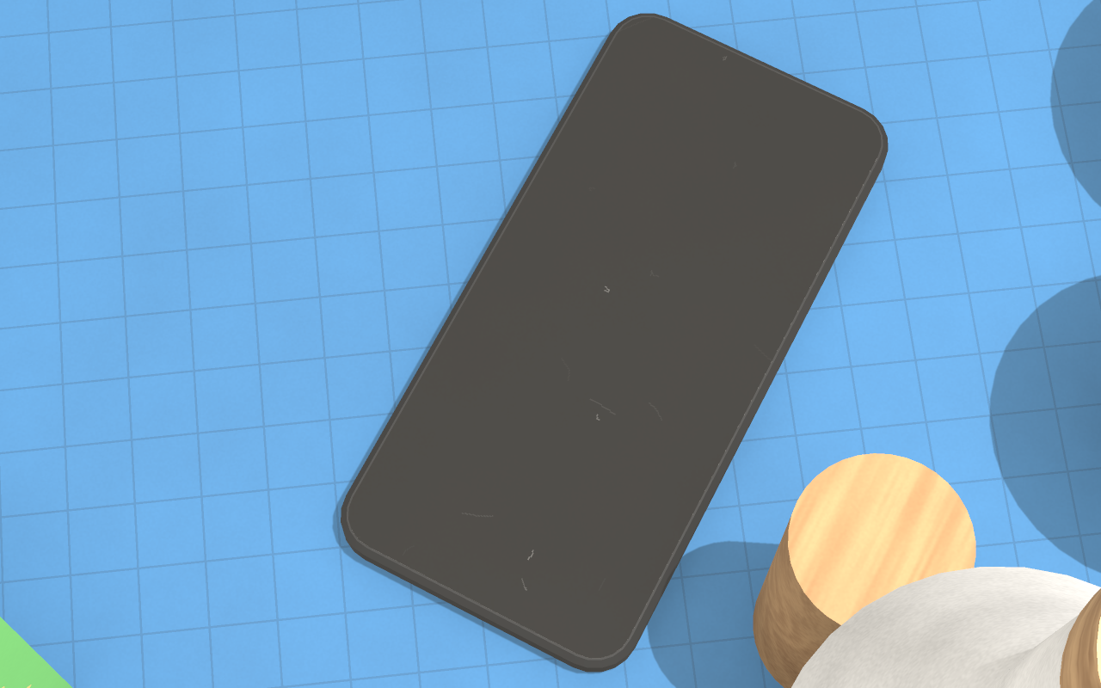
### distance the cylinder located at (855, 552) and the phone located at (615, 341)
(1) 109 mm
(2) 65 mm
(1) 109 mm

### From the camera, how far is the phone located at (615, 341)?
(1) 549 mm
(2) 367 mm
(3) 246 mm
(1) 549 mm

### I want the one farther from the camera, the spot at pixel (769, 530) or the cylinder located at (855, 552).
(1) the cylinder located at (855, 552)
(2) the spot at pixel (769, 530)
(2) the spot at pixel (769, 530)

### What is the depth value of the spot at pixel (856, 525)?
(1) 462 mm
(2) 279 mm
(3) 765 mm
(1) 462 mm

